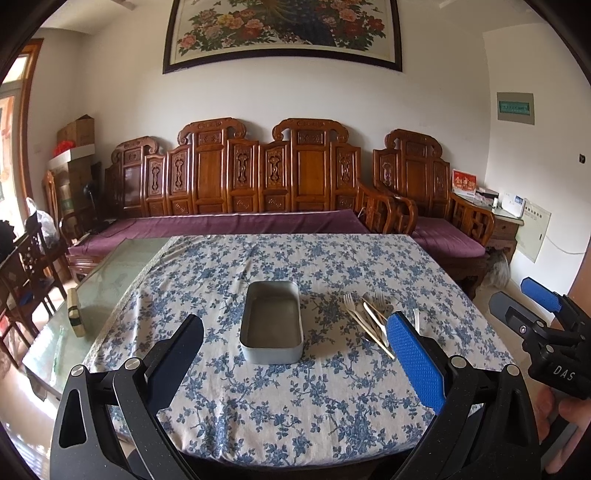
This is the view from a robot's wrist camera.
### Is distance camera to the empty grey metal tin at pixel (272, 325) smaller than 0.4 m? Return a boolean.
false

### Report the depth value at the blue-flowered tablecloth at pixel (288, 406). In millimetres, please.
The depth of the blue-flowered tablecloth at pixel (288, 406) is 324 mm.

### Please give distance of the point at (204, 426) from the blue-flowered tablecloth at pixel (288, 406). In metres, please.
In the real scene, the point at (204, 426) and the blue-flowered tablecloth at pixel (288, 406) are separated by 0.152 m, point to point.

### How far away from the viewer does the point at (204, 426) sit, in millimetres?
Measured from the camera, the point at (204, 426) is 272 mm away.

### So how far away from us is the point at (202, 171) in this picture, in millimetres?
The z-distance from the camera to the point at (202, 171) is 1441 mm.

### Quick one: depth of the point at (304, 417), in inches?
The camera is separated from the point at (304, 417) by 12.0 in.

